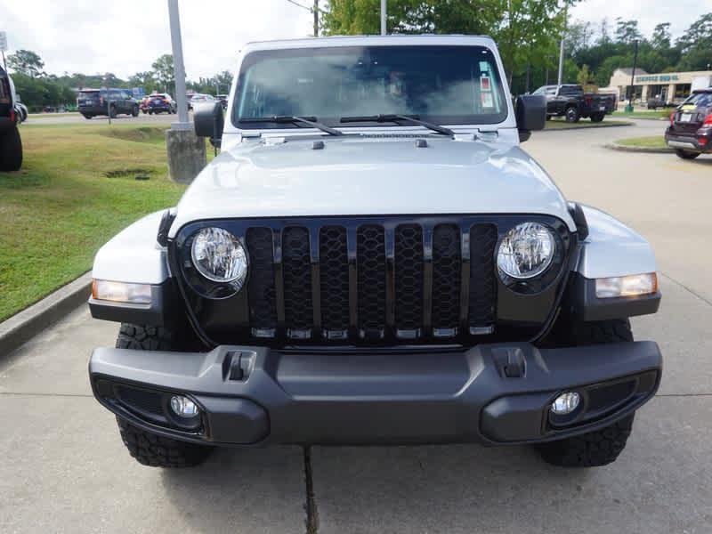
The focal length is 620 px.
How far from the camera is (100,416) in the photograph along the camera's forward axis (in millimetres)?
3180

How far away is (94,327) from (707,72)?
88.8 metres

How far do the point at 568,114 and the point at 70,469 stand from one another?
98.0 ft

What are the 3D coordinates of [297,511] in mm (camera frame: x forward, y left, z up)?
(2436, 229, -959)

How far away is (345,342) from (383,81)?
72.2 inches

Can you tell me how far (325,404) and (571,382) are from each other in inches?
30.5

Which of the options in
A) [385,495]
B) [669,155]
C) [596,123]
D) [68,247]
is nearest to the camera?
[385,495]

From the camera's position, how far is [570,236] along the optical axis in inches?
83.4

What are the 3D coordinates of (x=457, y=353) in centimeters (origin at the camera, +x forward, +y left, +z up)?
(205, -33, -29)

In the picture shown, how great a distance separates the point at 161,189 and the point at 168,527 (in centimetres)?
715

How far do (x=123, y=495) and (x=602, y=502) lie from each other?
193cm

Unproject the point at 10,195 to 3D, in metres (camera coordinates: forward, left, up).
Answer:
(7.35, 4.09, 0.85)

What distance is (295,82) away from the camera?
3473mm

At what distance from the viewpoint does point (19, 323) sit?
13.5 ft

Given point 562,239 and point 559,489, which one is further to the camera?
point 559,489

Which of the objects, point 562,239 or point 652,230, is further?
point 652,230

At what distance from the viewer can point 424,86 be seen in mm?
3459

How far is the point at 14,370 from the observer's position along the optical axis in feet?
12.2

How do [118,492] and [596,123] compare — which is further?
[596,123]

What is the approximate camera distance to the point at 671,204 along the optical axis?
8.78 m

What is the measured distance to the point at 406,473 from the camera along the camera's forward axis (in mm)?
2674

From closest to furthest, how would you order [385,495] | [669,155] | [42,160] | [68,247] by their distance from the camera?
[385,495]
[68,247]
[42,160]
[669,155]

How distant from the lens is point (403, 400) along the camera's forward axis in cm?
189
